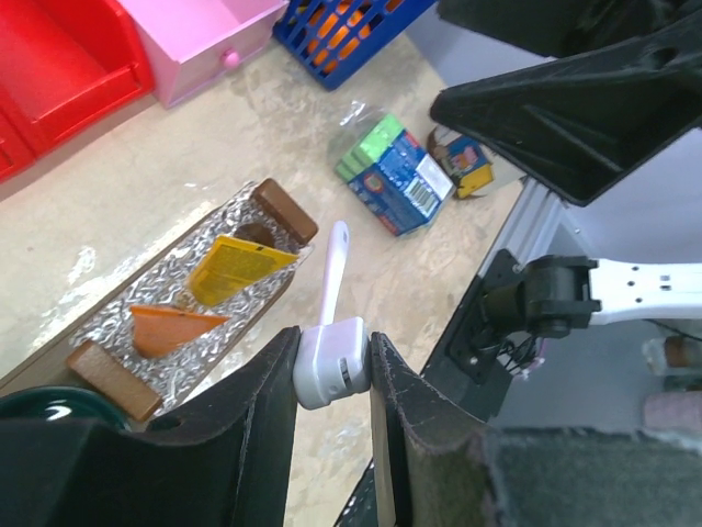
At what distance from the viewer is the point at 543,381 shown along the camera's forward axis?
60.7 centimetres

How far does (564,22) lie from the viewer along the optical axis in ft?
0.70

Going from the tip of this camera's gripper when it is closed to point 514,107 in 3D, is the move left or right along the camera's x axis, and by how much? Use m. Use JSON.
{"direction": "right", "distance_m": 0.070}

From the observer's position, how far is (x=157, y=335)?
0.23 m

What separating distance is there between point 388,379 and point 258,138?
0.42 meters

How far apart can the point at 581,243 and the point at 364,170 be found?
484 millimetres

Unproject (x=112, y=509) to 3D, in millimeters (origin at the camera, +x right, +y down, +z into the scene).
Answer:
(-22, 21, 37)

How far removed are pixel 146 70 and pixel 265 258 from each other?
249mm

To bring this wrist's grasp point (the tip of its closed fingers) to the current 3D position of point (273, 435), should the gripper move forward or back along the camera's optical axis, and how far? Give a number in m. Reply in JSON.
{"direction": "back", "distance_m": 0.058}

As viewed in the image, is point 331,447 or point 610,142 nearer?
point 610,142

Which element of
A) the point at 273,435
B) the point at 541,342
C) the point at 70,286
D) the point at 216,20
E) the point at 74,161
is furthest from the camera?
the point at 541,342

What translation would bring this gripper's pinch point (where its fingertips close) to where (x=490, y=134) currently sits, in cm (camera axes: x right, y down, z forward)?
(6.5, -8.1, 3.4)

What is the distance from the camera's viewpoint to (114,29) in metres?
0.35

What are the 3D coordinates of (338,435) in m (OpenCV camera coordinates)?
(-0.020, 0.171, 0.433)

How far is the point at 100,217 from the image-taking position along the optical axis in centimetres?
36.3

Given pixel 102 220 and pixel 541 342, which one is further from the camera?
pixel 541 342

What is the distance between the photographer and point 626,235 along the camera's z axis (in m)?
0.72

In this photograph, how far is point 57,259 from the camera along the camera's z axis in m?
0.34

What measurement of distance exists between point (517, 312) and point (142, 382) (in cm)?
41.7

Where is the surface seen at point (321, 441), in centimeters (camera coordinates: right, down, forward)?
(-3.6, 17.3, 42.3)

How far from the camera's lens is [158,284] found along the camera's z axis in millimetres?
289

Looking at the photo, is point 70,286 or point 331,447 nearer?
point 70,286

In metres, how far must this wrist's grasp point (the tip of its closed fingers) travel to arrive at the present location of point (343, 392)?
0.03

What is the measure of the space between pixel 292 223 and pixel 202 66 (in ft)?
0.62

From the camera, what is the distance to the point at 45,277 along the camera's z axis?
333mm

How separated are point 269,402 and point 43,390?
0.697 ft

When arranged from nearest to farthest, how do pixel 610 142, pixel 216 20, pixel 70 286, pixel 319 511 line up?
pixel 610 142
pixel 70 286
pixel 319 511
pixel 216 20
